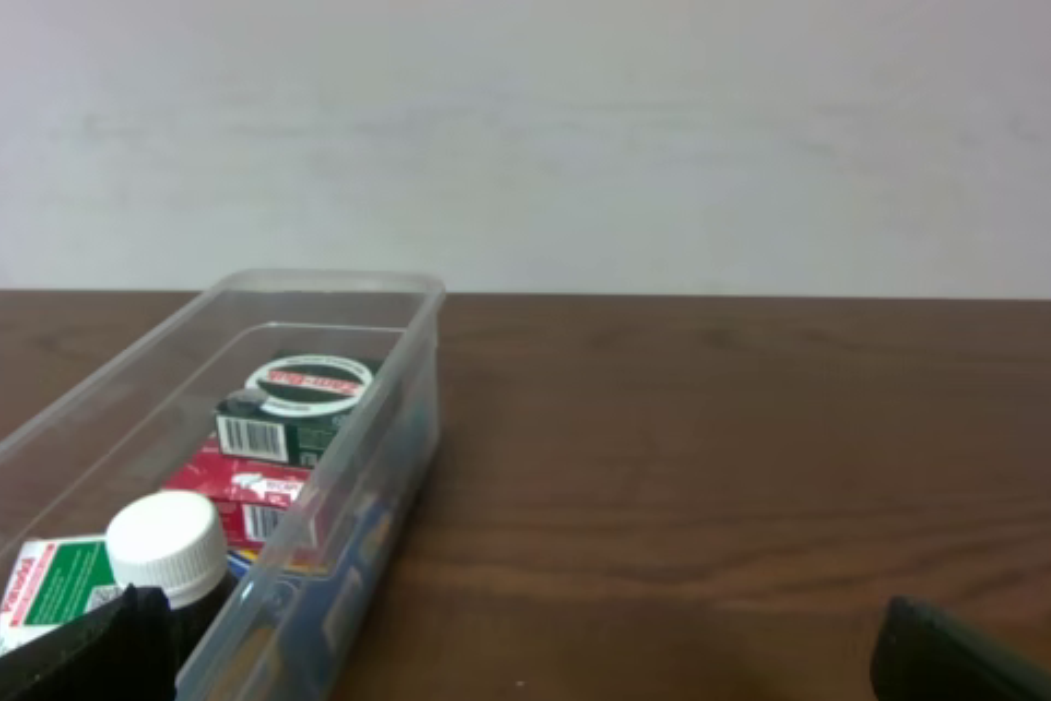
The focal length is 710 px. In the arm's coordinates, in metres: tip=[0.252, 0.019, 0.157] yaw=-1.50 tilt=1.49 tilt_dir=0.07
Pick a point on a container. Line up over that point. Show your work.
Container: pixel (95, 455)
Spot straight below the gripper: below the image
Offset right in the image ≈ -0.184 m
Offset up in the image ≈ 0.176 m
Image right, in the arm's axes = (cos(yaw), sin(yaw)) = (cos(-1.50), sin(-1.50)) = (0.071, -0.997)
Image up, in the arm's axes = (-sin(yaw), cos(yaw)) = (0.997, 0.071)
Move = offset right * image right + offset up * image up = -0.184 * (0.071, -0.997) + 0.176 * (0.997, 0.071) = (0.162, 0.196) m
Target = tip + move = (0.252, 0.019) + (0.162, 0.196) = (0.414, 0.215) m
Distance to move = sqrt(0.162^2 + 0.196^2) = 0.254 m
Lined up before the move (within 0.02 m)? 0.254 >= 0.02, so no
